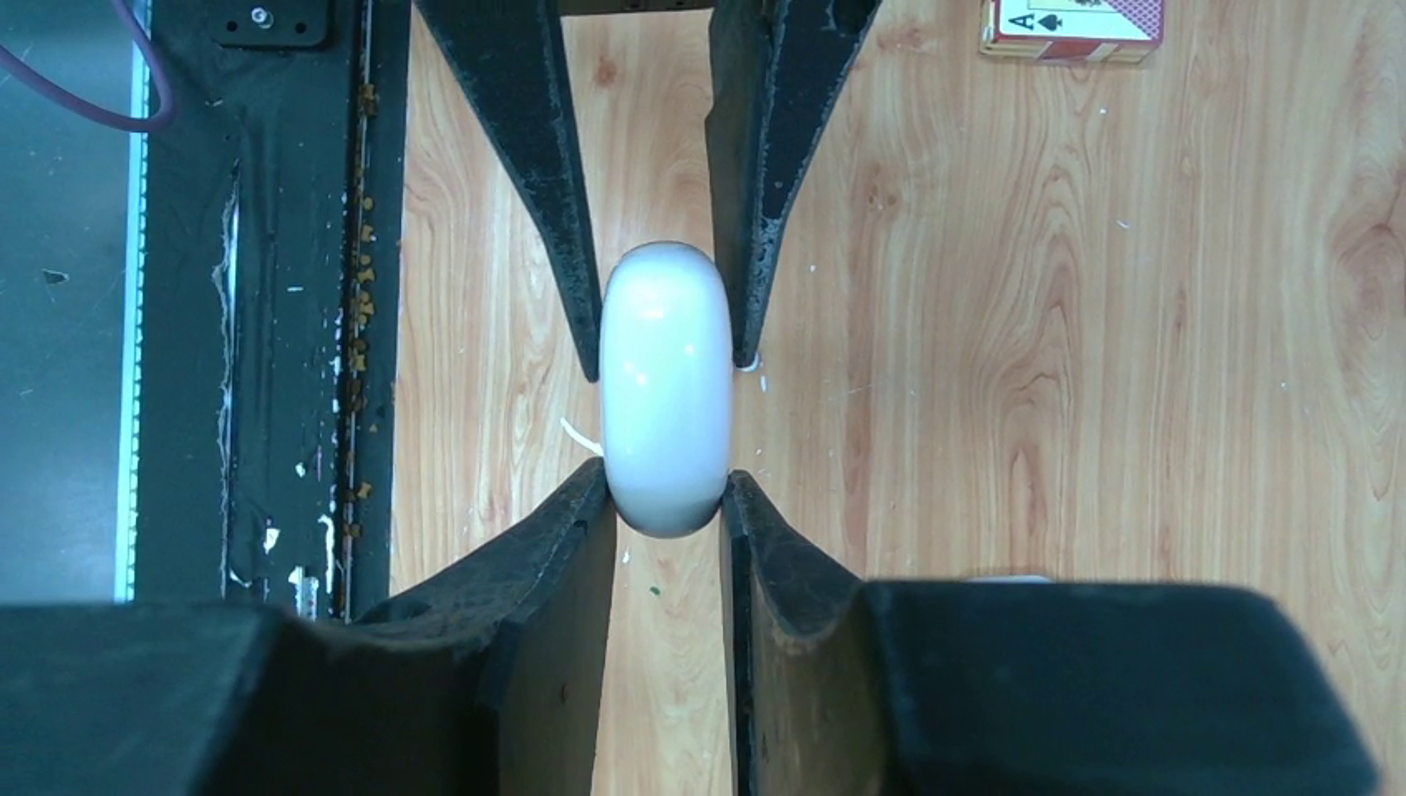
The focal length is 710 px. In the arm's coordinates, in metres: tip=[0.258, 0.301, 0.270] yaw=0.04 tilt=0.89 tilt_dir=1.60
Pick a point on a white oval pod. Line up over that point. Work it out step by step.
White oval pod: pixel (665, 330)
Spot straight below the gripper: (667, 479)
Offset right in the image: about 0.001 m
Offset up in the image: about 0.028 m
Image right, in the arm's axes = (cos(yaw), sin(yaw)) = (cos(0.04), sin(0.04)) = (0.999, 0.040)
Image up, in the arm's axes = (-sin(yaw), cos(yaw)) = (-0.040, 0.999)
Move = offset right * image right + offset up * image up = 0.001 * (0.999, 0.040) + 0.028 * (-0.040, 0.999) = (0.000, 0.028) m
Goal = tip + move = (0.258, 0.301) + (0.000, 0.028) = (0.258, 0.329) m
Length of the move = sqrt(0.000^2 + 0.028^2) = 0.028 m
Lined up already (within 0.02 m)? 0.028 >= 0.02, so no
